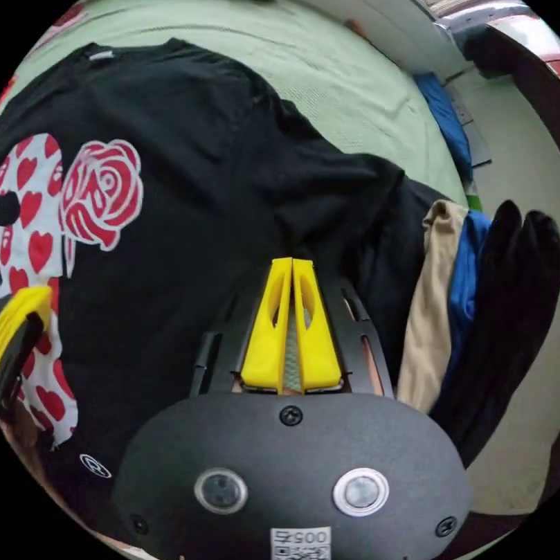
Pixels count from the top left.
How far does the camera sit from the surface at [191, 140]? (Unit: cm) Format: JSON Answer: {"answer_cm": 14.6}
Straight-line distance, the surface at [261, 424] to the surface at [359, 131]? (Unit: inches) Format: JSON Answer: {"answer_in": 15.0}
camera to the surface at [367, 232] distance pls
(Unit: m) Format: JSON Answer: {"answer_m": 0.174}
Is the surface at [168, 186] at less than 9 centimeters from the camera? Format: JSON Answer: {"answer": false}
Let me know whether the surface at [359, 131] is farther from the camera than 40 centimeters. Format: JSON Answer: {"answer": false}
